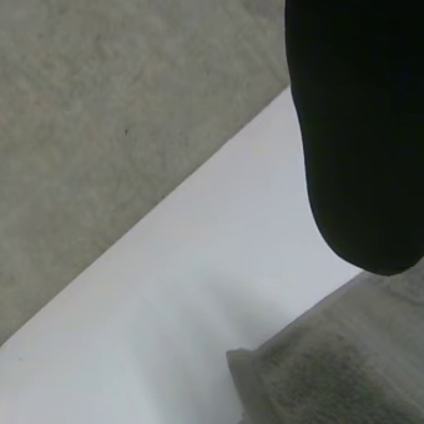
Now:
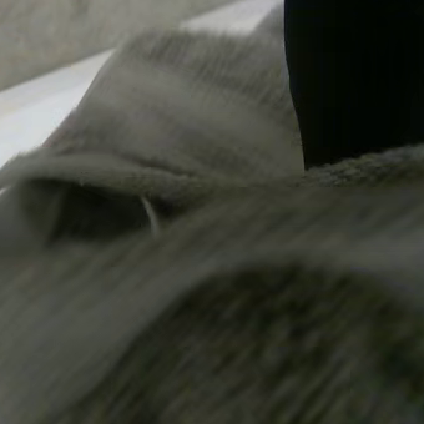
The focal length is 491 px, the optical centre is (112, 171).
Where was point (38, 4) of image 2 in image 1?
out of view
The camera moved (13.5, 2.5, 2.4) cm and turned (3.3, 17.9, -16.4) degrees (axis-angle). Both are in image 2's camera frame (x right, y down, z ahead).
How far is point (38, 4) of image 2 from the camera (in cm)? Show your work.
Same point in image 1: out of view, so can't triangulate
Depth ≈ 63.9 cm
